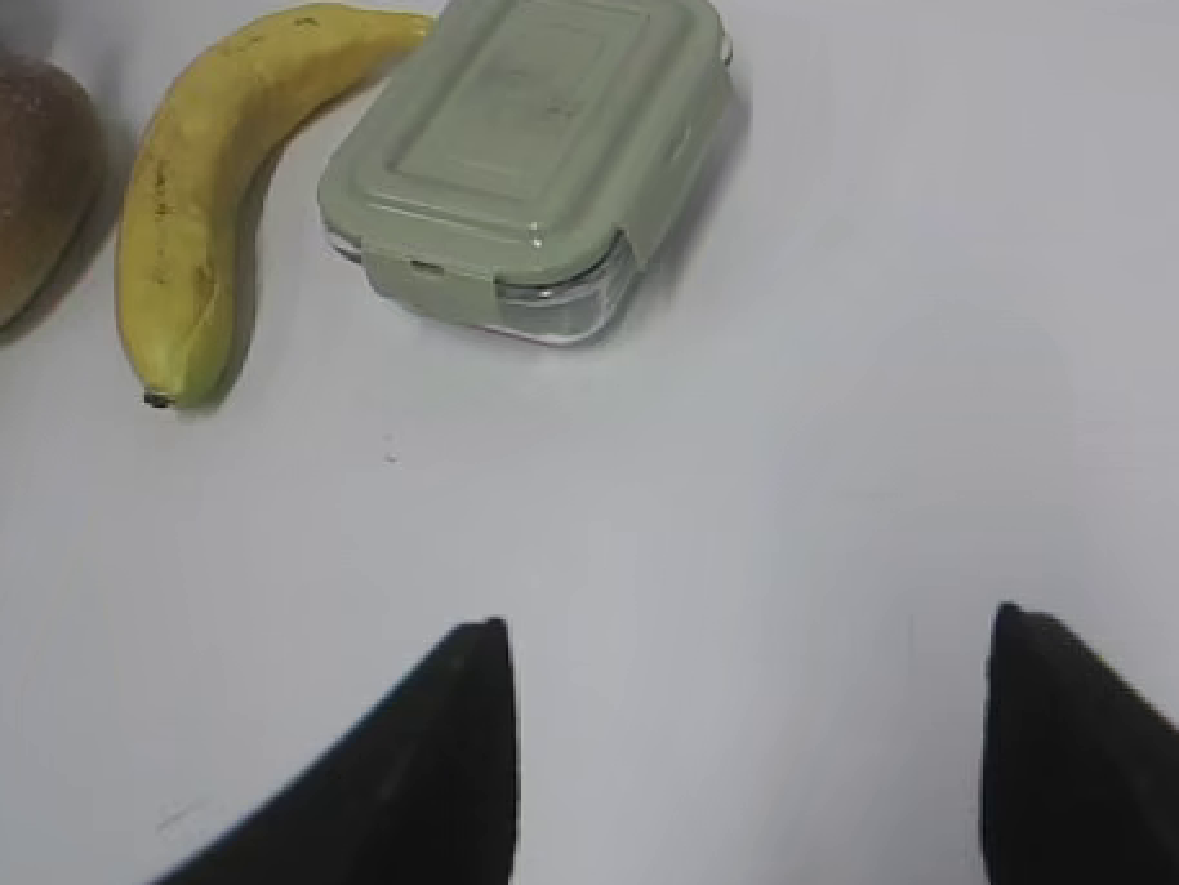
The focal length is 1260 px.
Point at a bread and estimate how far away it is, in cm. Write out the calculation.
Location: (16, 148)
Opposite edges: (16, 58), (16, 313)
Apparent span = 313 - 58 = 255 px
Real span ≈ 9.2 cm
Depth = focal length * real span / apparent span = 1260 * 9.2 / 255 = 45.5 cm
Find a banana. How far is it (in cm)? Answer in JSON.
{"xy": [264, 78], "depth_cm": 47.5}
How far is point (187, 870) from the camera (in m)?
0.08
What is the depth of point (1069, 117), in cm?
48.3
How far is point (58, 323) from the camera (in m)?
0.46
